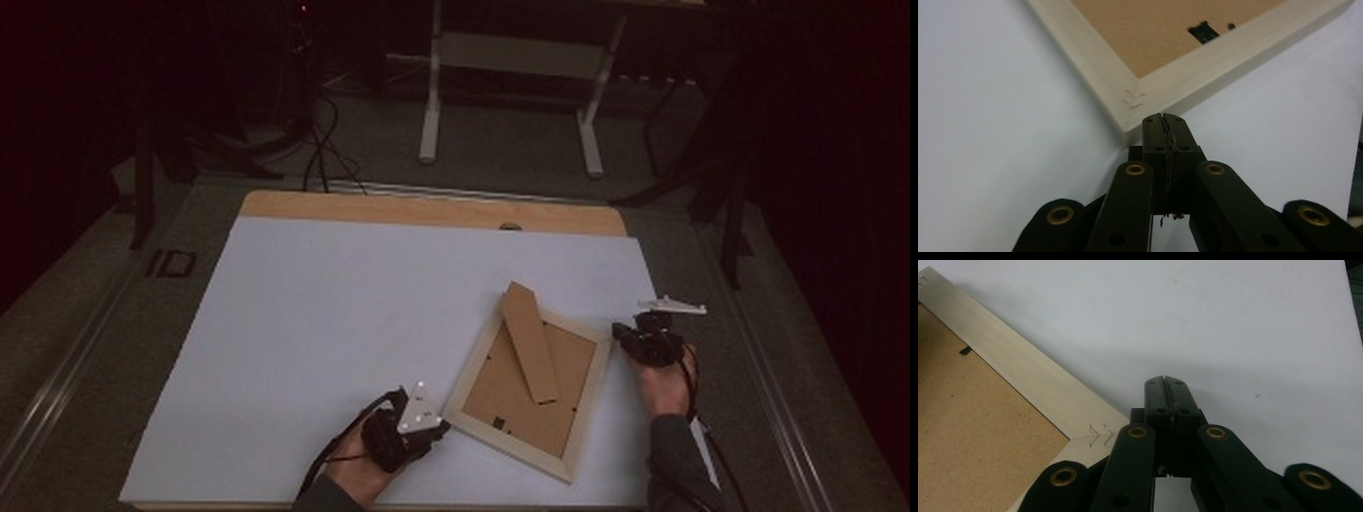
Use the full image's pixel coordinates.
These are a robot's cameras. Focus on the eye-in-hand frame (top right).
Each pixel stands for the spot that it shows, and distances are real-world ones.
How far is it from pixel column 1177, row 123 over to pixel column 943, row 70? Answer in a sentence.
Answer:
My estimate is 6.6 inches.
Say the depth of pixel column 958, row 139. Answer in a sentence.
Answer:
It's 5.2 inches away.
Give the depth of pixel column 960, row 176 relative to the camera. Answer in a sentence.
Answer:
I'd say 4.9 inches.
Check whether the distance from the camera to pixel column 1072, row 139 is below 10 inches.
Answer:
yep
